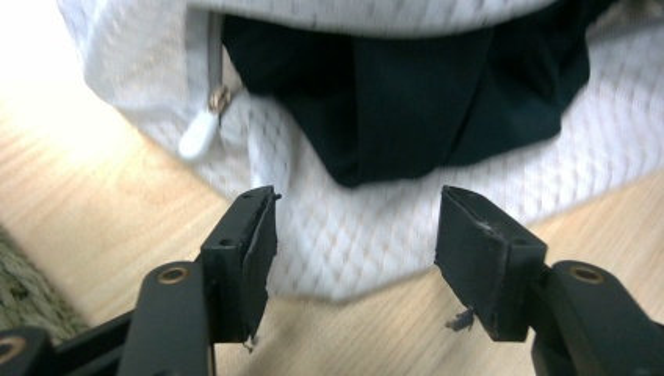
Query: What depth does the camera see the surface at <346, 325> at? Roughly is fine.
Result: 4in
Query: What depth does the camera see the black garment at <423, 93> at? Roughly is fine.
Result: 4in
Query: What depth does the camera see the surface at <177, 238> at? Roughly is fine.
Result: 5in
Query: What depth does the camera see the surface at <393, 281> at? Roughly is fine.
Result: 4in
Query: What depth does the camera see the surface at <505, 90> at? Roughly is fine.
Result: 5in
